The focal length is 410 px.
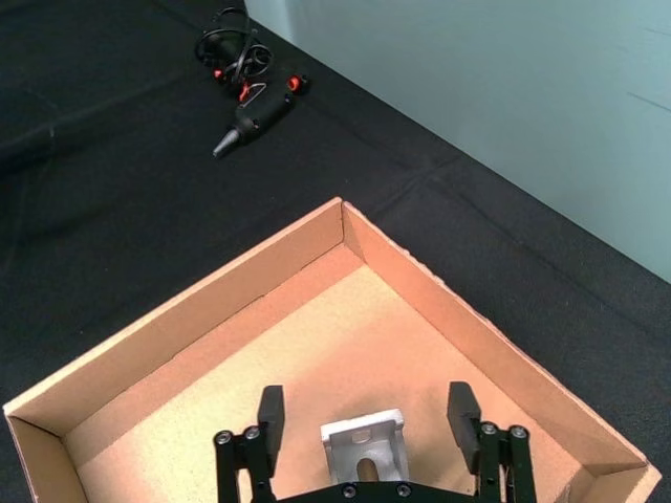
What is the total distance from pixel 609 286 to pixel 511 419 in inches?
4.54

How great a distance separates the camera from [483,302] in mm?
258

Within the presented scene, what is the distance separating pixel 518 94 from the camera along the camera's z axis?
57.8 centimetres

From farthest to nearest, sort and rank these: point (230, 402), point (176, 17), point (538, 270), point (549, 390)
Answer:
point (176, 17) > point (538, 270) > point (230, 402) > point (549, 390)

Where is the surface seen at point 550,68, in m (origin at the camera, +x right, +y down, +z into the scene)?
(0.276, -0.234, 0.521)

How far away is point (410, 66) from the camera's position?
71.7cm

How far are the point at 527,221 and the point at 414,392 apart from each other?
6.01 inches

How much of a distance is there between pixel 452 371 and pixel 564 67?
0.460 meters

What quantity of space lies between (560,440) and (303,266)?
17.1cm

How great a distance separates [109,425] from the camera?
8.51 inches

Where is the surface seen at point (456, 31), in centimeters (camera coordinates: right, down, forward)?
(18.0, -32.5, 60.4)

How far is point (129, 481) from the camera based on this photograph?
201 millimetres

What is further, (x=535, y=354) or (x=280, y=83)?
(x=280, y=83)

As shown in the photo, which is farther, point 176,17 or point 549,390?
point 176,17

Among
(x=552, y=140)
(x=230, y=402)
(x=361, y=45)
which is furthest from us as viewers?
(x=361, y=45)

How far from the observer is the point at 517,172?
652 mm

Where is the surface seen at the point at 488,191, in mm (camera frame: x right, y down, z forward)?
(116, -46, 311)

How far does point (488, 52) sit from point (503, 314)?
1.552ft

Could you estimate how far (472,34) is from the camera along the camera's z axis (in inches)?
23.00

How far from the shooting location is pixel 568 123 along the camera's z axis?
21.27 inches

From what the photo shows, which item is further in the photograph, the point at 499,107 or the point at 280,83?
the point at 499,107

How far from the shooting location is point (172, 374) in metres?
0.232

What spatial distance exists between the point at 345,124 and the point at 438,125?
0.427 metres
